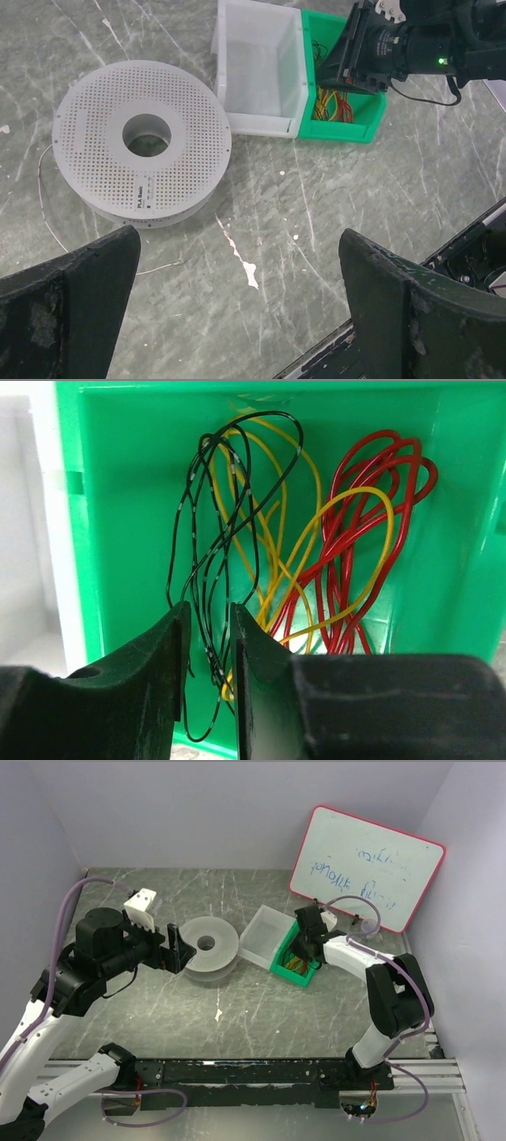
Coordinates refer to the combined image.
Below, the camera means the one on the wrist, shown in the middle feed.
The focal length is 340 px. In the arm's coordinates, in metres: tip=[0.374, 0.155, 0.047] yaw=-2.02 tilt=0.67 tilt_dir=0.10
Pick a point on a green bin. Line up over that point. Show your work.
Green bin: at (120, 499)
Spot straight below the gripper: (236, 588)
Offset right in the picture ≈ -0.021 m
Offset up in the picture ≈ 0.050 m
Picture right, in the arm's axes = (cos(yaw), sin(yaw)) = (cos(-2.02), sin(-2.02)) = (-0.434, -0.901)
Picture up, in the arm's axes = (-sin(yaw), cos(yaw)) = (0.901, -0.434)
Move = offset right × picture right + offset up × picture up = -0.021 × (-0.434, -0.901) + 0.050 × (0.901, -0.434) = (0.054, -0.003) m
Target = tip + move = (0.374, 0.155) + (0.054, -0.003) = (0.428, 0.152) m
Length of the move = √(0.054² + (-0.003)²) = 0.054 m
Already lined up (within 0.02 m)? 0.054 ≥ 0.02, so no
